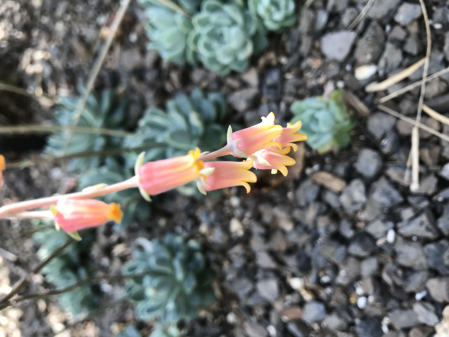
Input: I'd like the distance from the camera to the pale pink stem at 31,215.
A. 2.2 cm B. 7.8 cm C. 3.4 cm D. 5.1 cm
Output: B. 7.8 cm
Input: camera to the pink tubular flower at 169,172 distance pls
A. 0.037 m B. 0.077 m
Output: B. 0.077 m
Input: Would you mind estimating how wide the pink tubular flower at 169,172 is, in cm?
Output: 0.6 cm
